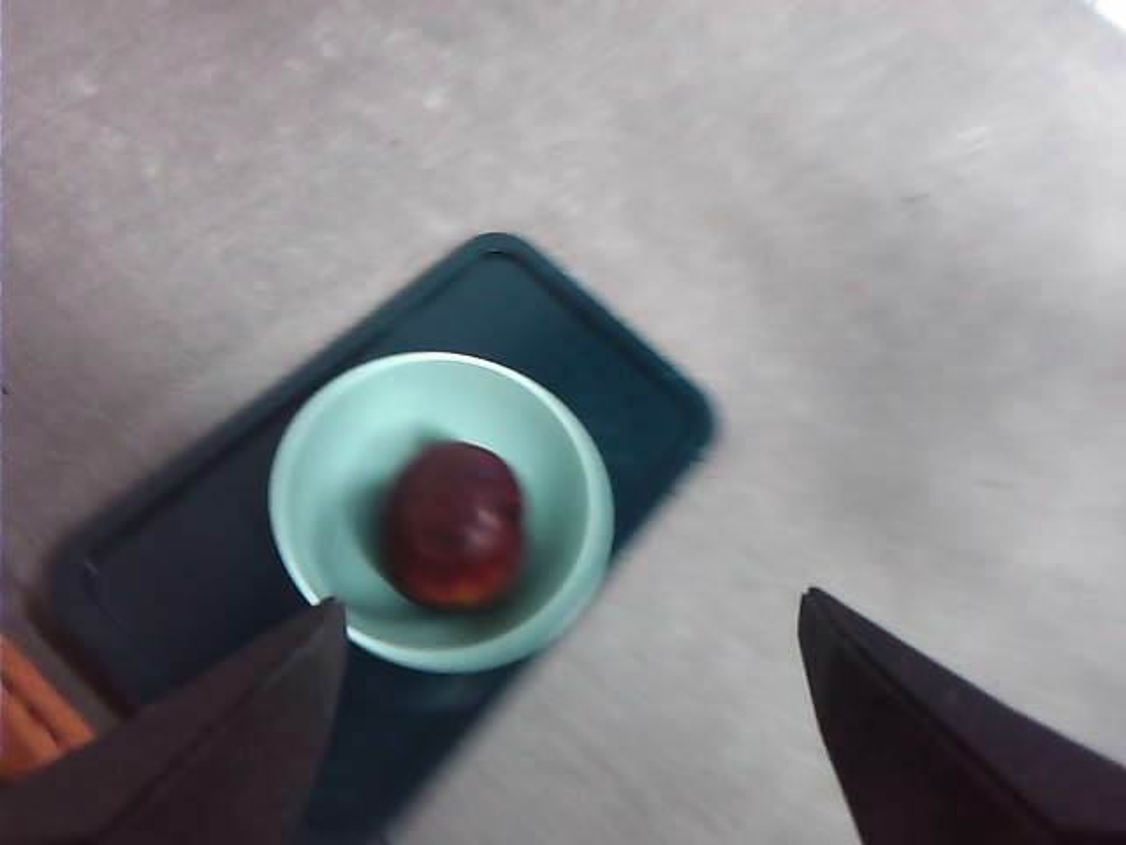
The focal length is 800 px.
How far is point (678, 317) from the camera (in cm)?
43.5
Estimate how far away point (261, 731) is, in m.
0.096
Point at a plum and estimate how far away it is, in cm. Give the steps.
Location: (451, 532)
Endpoints: (452, 442), (452, 608)
Apparent span = 608 − 442 = 166 px
Real span ≈ 6.6 cm
Distance from the camera = focal length × real span / apparent span = 800 × 6.6 / 166 = 31.8 cm
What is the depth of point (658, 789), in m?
0.327
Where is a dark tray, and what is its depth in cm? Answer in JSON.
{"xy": [178, 580], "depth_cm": 31.4}
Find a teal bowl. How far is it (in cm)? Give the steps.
Location: (393, 405)
Endpoints: (315, 395), (570, 622)
Apparent span = √((570 − 315)² + (622 − 395)²) = 341 px
Real span ≈ 13.0 cm
Distance from the camera = focal length × real span / apparent span = 800 × 13.0 / 341 = 30.5 cm
